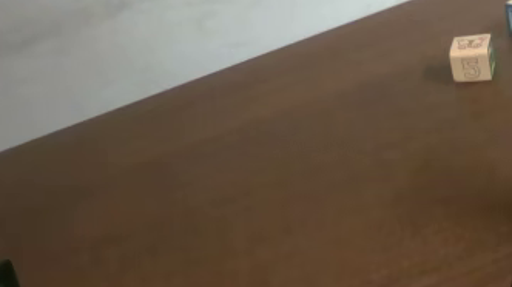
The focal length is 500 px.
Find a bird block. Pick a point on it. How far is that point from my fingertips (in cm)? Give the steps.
Where the fingertips would meet: at (264, 283), depth ≈ 9.5 cm
Bird block: at (472, 51), depth ≈ 41.0 cm
Ahead = object depth - fingertip depth = 41.0 - 9.5 = 31.5 cm
Right of the fingertips ≈ 16.7 cm
Down from the fingertips ≈ -7.8 cm
Total distance = sqrt(ahead^2 + right^2 + down^2) = sqrt(31.5^2 + 16.7^2 + (-7.8)^2) = 36.5 cm
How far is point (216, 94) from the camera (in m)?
0.581
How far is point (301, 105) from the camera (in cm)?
49.4
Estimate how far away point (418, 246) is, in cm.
30.4
